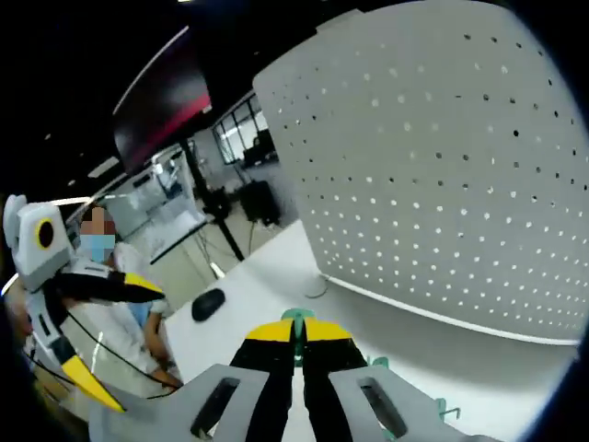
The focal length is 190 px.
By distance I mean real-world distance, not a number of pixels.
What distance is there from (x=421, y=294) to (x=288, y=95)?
31.3 cm

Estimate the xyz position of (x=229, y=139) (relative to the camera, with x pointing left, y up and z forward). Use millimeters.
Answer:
(2091, 2707, 5285)

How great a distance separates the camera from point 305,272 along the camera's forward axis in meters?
0.417

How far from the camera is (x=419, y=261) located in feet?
0.658

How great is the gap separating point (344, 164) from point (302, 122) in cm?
7.4

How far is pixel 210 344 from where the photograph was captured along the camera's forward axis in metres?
0.303

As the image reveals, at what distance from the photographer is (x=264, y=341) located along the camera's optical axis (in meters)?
0.076

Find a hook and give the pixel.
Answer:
[296,319]

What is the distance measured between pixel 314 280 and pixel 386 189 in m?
0.253

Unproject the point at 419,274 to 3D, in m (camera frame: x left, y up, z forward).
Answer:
(-0.154, -0.060, 0.209)

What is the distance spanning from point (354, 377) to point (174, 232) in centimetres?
79.6

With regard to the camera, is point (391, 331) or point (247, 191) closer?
point (391, 331)

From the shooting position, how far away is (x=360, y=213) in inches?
9.10

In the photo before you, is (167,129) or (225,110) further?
(225,110)

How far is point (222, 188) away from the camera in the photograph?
4.499 metres

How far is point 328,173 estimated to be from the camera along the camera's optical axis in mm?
233

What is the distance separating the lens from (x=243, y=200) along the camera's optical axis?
2.674 m

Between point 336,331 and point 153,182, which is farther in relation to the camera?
point 153,182

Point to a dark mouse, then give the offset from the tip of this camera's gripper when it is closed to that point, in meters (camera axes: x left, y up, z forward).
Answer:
[210,304], offset (0.206, -0.114, 0.252)
